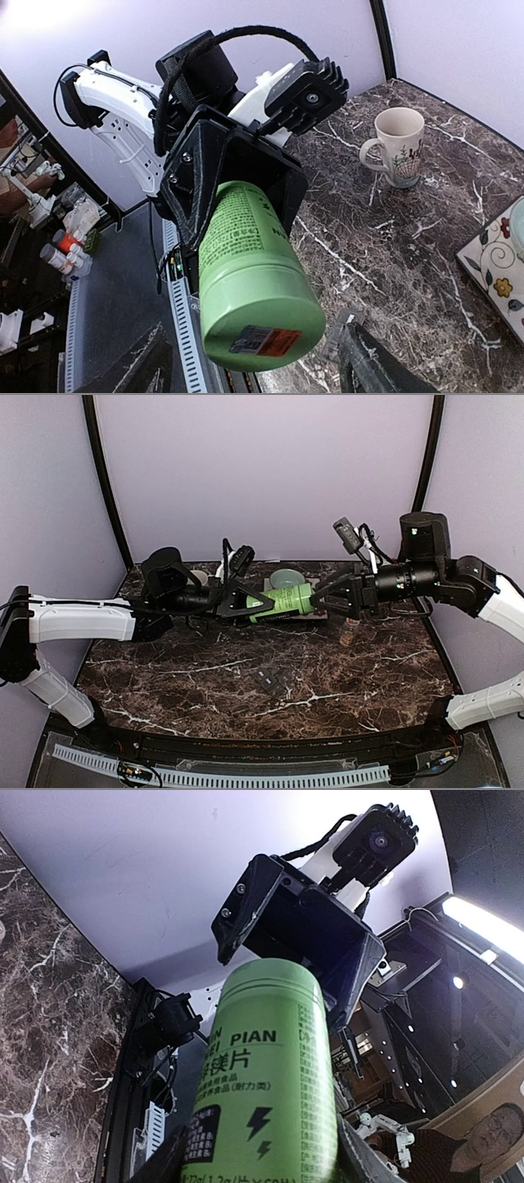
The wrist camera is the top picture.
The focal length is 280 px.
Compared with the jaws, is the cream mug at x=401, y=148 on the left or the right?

Right.

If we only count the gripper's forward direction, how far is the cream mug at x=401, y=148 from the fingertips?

Approx. 36.5 cm.

